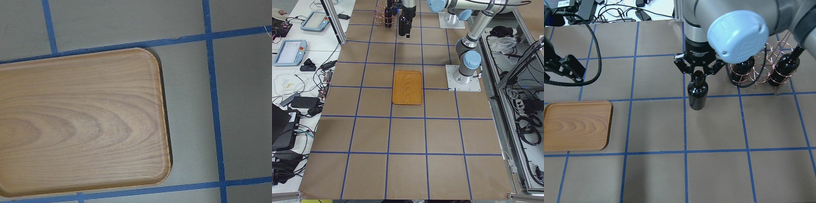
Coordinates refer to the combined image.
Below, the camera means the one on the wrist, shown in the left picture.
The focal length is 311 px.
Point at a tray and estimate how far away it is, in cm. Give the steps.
Location: (75, 122)
Edge pixels: (62, 57), (78, 191)
Size in pixels = √((78 - 62)² + (191 - 57)²) = 135 px
Physical size ≈ 22.5 cm
Depth = focal length · physical size / size in pixels = 311 · 22.5 / 135 = 51.8 cm
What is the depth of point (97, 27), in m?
0.480
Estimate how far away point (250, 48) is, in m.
0.476
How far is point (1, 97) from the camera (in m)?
0.504
